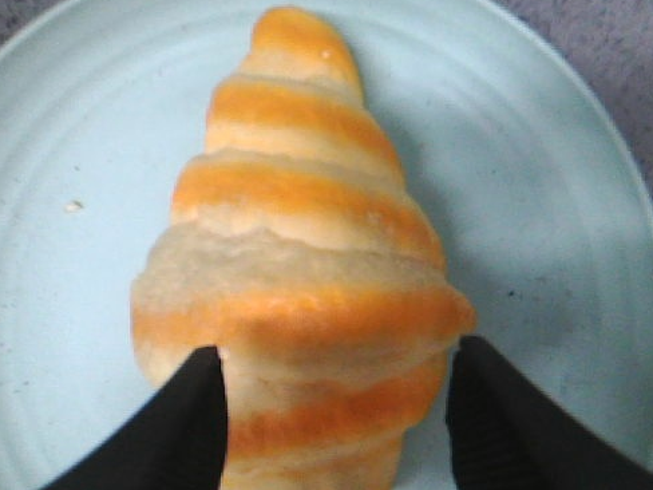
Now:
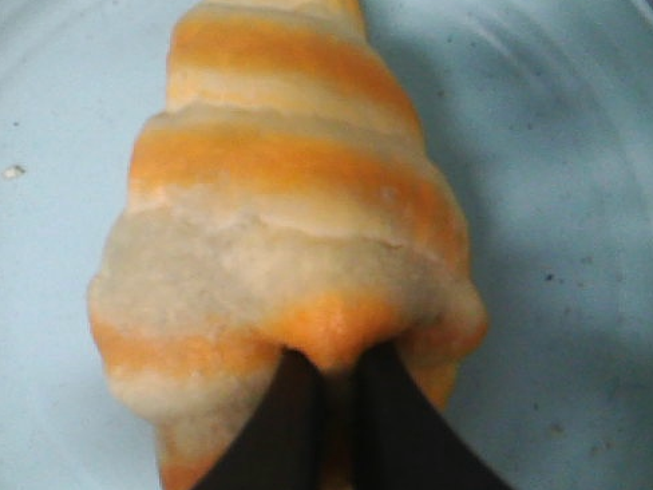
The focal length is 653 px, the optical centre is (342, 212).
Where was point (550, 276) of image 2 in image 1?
[512, 293]
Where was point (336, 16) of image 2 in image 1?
[338, 85]
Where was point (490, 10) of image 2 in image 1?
[460, 80]
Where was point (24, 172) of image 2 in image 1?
[82, 207]
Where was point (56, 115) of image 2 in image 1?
[110, 162]
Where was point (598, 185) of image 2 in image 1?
[549, 218]
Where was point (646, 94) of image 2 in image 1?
[583, 145]
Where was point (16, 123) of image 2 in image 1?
[77, 168]
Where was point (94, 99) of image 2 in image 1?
[141, 149]
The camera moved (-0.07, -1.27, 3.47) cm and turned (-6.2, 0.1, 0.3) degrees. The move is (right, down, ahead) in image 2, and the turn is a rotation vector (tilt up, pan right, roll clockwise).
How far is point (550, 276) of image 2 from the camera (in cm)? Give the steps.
Same point in image 1: (512, 293)
Lens distortion: small
Without the rotation = (512, 293) rotated by (6.2, -0.1, -0.3) degrees = (510, 221)
Disparity in y = 221 - 276 = -55 px
Pixels from centre = 221 - 212 = 9 px
Depth = (focal length × move down - pixels from centre × move ahead) / disparity = (653 × (-1.27) - 9 × 3.47) / (-55) = (-829.31 - 31.23) / (-55) = -860.54 / (-55) = 15.6 cm
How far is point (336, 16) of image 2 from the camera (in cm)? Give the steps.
Same point in image 1: (338, 85)
Lens distortion: small
Without the rotation = (338, 85) rotated by (6.2, -0.1, -0.3) degrees = (336, 10)
Disparity in y = 10 - 16 = -6 px, too small to triangulate
Estimated depth ≈ 14.2 cm
